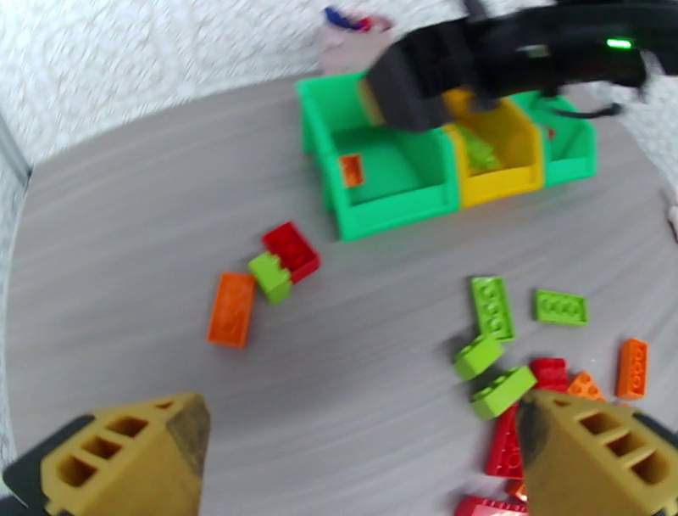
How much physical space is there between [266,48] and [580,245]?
0.52m

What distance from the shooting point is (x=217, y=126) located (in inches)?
16.64

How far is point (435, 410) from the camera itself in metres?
0.26

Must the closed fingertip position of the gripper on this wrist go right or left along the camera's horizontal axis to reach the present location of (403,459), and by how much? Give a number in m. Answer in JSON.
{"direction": "right", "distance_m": 0.036}

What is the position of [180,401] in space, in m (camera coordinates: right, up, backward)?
(-0.046, -0.041, -0.078)

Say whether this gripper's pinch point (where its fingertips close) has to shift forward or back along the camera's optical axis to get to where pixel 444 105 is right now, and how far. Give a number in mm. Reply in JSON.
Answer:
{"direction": "forward", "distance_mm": 112}

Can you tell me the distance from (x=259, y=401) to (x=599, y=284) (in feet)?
1.24

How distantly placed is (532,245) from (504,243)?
37 mm

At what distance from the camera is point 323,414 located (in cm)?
25.6

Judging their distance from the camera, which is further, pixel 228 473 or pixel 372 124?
pixel 372 124

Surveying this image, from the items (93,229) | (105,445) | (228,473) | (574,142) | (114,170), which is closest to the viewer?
(105,445)

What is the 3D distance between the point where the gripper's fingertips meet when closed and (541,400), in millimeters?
50

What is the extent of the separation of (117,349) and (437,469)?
11.86 inches

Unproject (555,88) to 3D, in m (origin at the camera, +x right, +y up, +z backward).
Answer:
(0.124, 0.098, -0.175)

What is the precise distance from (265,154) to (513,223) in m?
0.30

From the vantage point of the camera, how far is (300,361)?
0.910 feet

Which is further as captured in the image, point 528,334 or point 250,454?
point 528,334

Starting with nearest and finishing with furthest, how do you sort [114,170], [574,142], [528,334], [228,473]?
[228,473]
[528,334]
[114,170]
[574,142]

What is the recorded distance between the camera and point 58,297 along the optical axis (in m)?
0.28

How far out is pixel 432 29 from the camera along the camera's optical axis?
0.18 meters

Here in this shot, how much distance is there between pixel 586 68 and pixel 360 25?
356mm

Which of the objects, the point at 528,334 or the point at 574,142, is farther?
the point at 574,142

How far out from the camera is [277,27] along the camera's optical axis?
44.0 cm

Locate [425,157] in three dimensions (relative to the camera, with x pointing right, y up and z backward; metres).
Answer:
(0.073, 0.093, -0.357)

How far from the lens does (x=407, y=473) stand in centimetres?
23.3

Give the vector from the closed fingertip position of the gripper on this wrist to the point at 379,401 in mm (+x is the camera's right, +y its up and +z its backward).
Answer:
(17, -76, -175)

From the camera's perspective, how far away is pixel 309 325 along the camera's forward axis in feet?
0.97
